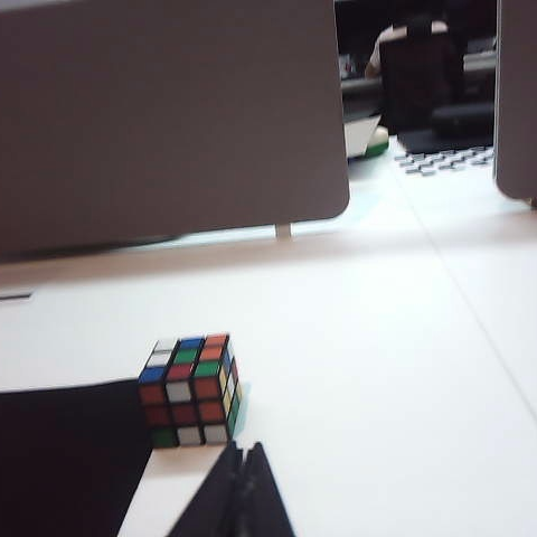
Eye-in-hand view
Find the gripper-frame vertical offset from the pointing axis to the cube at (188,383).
Move 161 millimeters down.
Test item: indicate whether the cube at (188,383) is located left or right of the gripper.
Left, judging by the image.
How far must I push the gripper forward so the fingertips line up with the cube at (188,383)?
Roughly 185 millimeters ahead of the tips.
